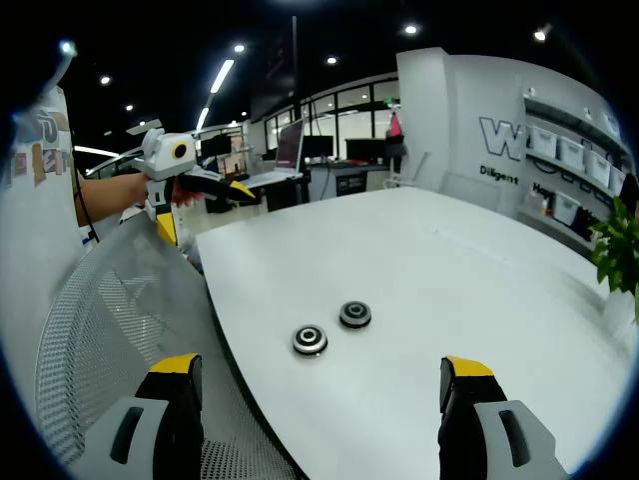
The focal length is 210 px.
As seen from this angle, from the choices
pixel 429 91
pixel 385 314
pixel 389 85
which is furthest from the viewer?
pixel 389 85

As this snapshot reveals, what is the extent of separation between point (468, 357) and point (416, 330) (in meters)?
0.086

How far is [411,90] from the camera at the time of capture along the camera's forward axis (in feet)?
5.799

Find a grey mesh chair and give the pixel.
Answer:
[131,311]

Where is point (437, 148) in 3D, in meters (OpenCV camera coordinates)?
(1.277, -1.158, 1.874)

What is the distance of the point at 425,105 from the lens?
5.713 feet

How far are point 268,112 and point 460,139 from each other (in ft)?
6.939

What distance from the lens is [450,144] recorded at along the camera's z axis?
176.0 centimetres

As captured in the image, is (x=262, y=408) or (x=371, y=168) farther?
(x=371, y=168)

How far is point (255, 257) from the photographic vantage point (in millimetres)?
448

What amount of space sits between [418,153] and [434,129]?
365 millimetres

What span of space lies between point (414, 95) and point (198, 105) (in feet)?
12.938

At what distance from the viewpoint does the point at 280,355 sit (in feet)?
0.758

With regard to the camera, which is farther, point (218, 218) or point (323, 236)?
point (218, 218)

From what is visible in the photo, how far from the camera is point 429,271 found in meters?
0.379

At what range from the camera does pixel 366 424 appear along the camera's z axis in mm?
151

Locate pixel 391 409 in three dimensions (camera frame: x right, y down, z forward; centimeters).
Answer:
(7.0, 15.8, 16.2)

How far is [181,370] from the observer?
77mm
